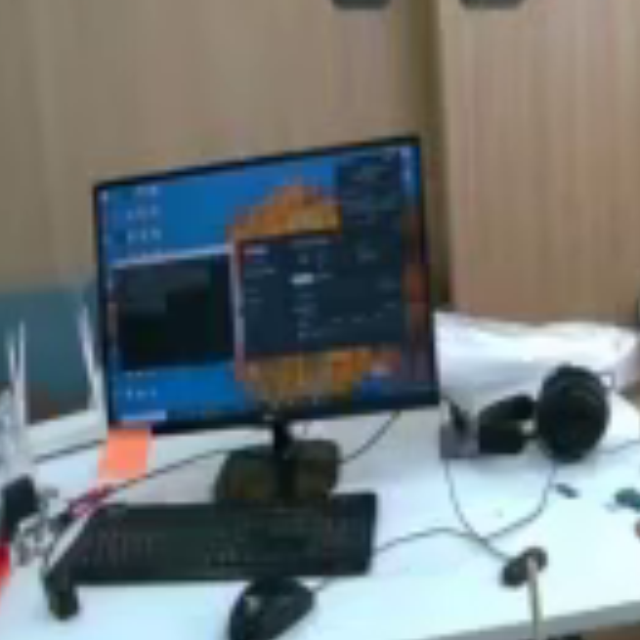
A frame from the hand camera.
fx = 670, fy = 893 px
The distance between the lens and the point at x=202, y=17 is 256.6 cm.
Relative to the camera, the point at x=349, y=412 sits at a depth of 107.3 cm.
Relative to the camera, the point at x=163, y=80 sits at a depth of 259.5 cm.
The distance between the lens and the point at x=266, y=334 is 108.5 cm.
